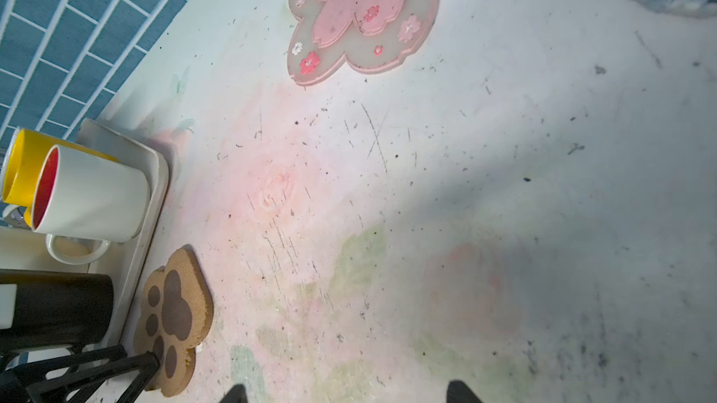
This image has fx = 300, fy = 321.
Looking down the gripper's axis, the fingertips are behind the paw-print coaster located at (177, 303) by 153 millimeters.
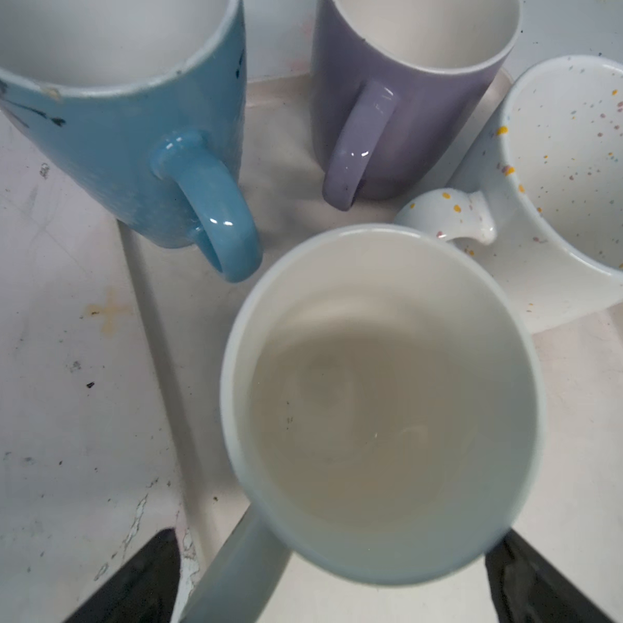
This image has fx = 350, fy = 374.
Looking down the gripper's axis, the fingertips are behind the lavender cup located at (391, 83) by 100 millimeters.
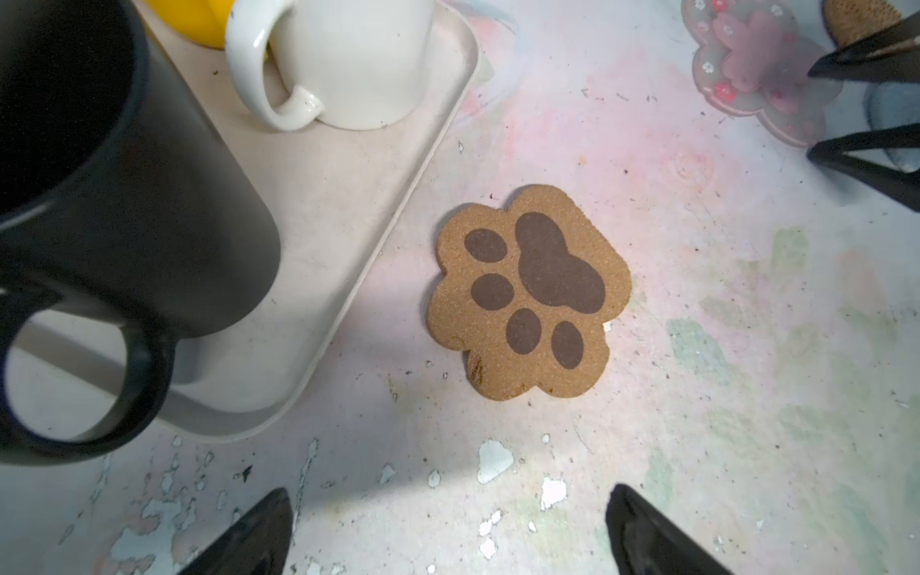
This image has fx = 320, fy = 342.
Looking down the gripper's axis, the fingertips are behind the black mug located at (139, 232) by 20 millimeters.
